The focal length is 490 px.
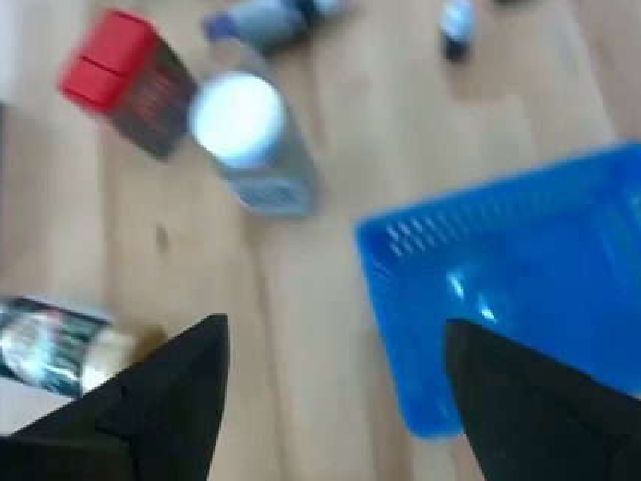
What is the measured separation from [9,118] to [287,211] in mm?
273

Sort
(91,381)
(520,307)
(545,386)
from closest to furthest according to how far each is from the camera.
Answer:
(545,386) < (91,381) < (520,307)

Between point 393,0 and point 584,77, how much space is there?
5.59 inches

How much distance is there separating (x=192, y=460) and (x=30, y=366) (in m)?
0.253

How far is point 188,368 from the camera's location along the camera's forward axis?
0.255ft

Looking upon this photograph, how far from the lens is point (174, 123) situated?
35.1 cm

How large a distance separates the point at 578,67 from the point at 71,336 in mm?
360

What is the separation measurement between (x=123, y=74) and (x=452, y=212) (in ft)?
0.695

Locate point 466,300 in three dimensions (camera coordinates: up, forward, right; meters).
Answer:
(-0.036, 0.300, 0.087)

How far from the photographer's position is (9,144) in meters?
0.396

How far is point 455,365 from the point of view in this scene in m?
0.102

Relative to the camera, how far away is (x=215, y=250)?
1.114 ft

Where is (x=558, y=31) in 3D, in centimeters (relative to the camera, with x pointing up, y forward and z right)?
(13.9, 33.6, 15.8)

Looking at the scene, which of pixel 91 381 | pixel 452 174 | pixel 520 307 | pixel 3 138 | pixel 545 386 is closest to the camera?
pixel 545 386

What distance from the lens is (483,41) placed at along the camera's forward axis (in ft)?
1.129

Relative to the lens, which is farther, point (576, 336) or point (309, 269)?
point (309, 269)

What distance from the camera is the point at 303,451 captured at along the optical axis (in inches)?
11.65

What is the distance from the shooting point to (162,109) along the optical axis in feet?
1.095

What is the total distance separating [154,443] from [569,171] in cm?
25.8

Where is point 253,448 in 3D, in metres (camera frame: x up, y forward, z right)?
(-0.130, 0.301, -0.042)

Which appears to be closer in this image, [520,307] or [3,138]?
[520,307]

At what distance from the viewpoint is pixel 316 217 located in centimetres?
33.3

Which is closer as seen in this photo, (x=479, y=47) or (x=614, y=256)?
(x=614, y=256)
